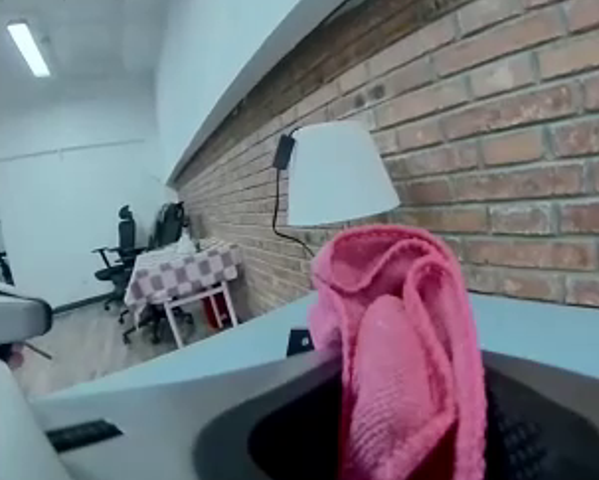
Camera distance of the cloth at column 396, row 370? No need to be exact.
3 inches
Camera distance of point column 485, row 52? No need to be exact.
14 inches
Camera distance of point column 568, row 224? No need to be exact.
12 inches
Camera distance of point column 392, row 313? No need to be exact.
3 inches
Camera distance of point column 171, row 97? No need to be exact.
98 inches
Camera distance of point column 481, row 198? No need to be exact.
17 inches
